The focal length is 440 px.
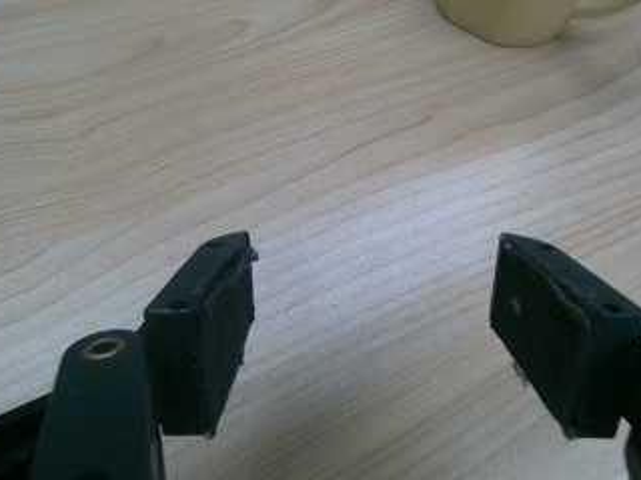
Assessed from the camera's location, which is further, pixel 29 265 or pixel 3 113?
pixel 3 113

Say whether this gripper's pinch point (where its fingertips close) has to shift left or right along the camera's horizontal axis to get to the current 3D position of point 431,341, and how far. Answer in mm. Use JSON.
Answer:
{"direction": "right", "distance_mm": 23}

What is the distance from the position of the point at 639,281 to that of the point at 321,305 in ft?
0.378

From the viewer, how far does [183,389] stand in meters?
0.072

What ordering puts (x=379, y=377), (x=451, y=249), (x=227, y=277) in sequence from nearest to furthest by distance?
(x=227, y=277)
(x=379, y=377)
(x=451, y=249)

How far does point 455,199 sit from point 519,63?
97 millimetres

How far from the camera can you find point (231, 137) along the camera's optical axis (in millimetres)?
177

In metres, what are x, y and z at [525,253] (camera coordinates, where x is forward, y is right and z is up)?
(0.088, 0.042, -0.003)

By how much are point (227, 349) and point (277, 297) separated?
2.35 inches

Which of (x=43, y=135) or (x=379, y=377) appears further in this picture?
(x=43, y=135)

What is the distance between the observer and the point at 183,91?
18.9cm

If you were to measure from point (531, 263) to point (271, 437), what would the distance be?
0.083 metres

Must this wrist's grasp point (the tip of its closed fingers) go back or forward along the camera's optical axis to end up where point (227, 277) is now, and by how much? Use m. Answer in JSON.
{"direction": "back", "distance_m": 0.029}

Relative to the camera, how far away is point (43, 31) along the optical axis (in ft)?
0.671

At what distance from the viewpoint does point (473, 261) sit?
0.153m

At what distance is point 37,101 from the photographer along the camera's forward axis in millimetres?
182

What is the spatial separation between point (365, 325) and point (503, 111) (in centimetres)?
12.2

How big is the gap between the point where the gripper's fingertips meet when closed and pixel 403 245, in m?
0.046

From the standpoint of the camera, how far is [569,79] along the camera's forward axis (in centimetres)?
20.7

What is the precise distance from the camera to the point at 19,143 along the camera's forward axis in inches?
6.68

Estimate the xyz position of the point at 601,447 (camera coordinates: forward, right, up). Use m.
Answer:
(0.122, 0.081, -0.060)

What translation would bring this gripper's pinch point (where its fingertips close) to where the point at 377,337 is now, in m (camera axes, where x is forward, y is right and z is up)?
(0.024, 0.005, -0.023)

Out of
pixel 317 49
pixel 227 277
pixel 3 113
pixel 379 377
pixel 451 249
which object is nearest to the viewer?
pixel 227 277

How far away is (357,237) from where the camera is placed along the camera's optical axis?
156 millimetres

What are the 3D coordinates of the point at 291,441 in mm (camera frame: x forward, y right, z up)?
(121, -8, -56)

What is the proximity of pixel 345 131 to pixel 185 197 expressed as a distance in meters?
0.070
